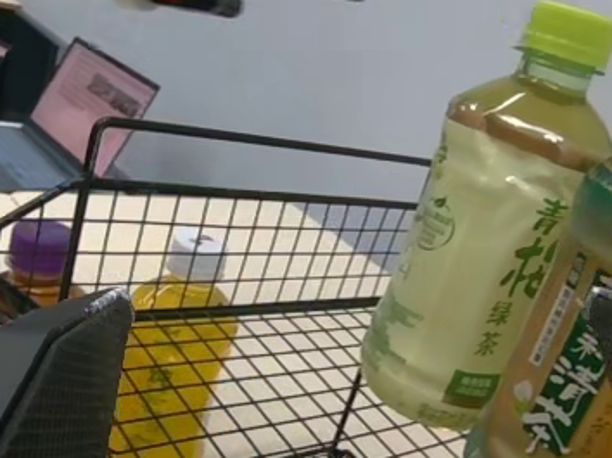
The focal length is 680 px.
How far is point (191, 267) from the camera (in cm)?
33.1
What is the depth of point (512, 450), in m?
0.202
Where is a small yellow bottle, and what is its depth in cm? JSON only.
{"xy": [177, 356], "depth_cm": 35.1}
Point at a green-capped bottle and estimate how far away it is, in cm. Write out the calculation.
Pixel: (522, 139)
Opposite edges: (394, 406), (588, 10)
Apparent size = sqrt((588 - 394)**2 + (406 - 10)**2) = 441 px
True size ~ 15.0 cm
Depth = focal length * true size / apparent size = 680 * 15.0 / 441 = 23.1 cm
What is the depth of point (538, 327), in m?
0.197
